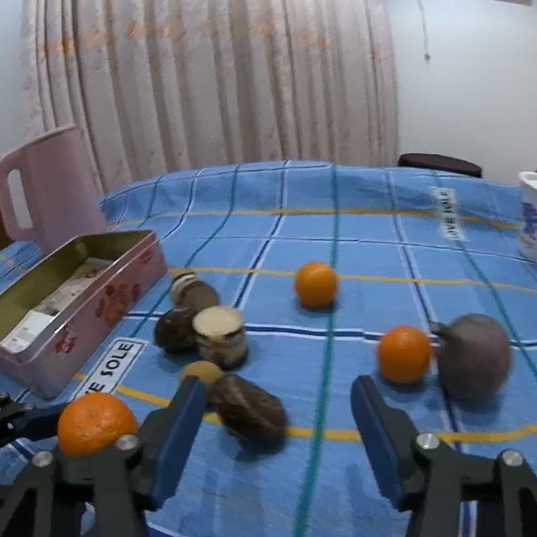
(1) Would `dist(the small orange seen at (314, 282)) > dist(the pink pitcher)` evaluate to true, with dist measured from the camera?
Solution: no
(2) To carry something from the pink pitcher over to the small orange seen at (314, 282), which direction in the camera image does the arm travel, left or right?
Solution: right
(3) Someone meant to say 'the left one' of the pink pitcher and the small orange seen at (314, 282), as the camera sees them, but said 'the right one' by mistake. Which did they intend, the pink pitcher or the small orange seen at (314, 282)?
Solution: the pink pitcher
